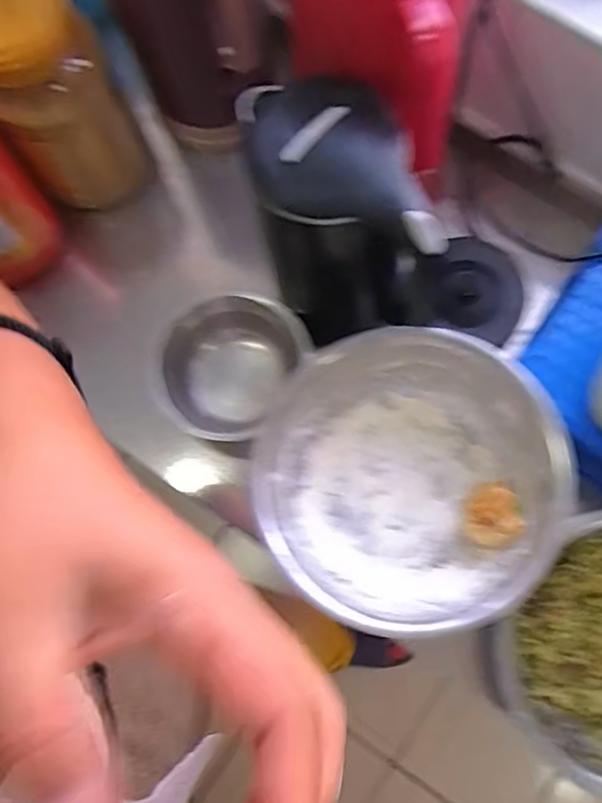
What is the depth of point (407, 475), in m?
0.57
